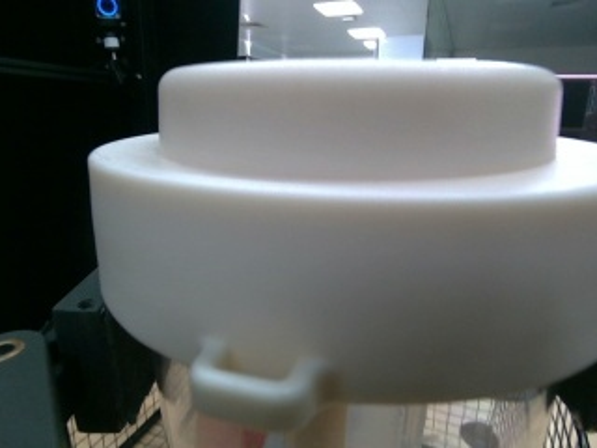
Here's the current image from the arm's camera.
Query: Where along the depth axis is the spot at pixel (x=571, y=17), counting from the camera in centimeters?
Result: Roughly 355.7 cm from the viewpoint.
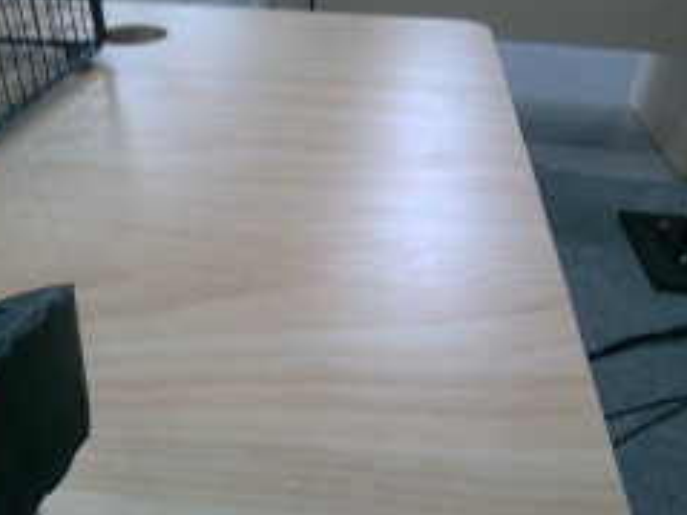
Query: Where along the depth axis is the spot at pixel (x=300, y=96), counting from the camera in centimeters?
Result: Roughly 34.3 cm from the viewpoint.
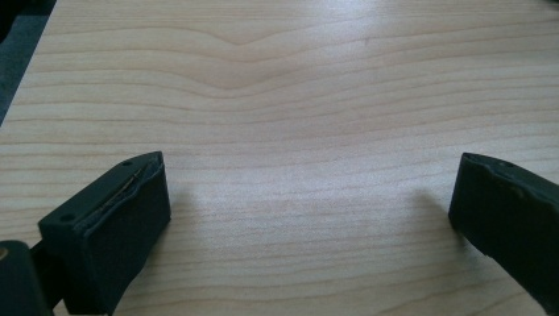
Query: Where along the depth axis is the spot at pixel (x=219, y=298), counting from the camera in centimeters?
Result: Roughly 9.4 cm from the viewpoint.
